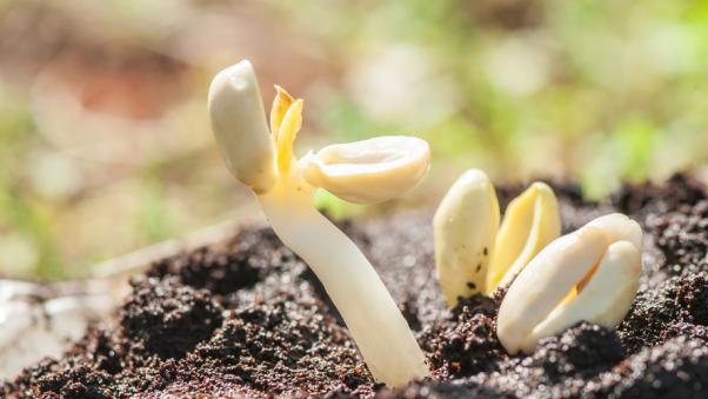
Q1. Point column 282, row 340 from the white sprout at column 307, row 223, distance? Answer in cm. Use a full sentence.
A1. distance from point column 282, row 340 to the white sprout at column 307, row 223 is roughly 2.7 cm

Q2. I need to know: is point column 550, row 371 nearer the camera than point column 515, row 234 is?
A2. Yep.

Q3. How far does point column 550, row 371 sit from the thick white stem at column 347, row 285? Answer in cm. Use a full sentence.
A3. The straight-line distance between the thick white stem at column 347, row 285 and point column 550, row 371 is 2.8 cm.

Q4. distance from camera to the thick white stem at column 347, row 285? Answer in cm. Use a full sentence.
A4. The camera depth at the thick white stem at column 347, row 285 is 18.7 cm.

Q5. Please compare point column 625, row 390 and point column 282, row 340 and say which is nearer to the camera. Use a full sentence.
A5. In the depth comparison of point column 625, row 390 and point column 282, row 340, the closer one is point column 625, row 390.

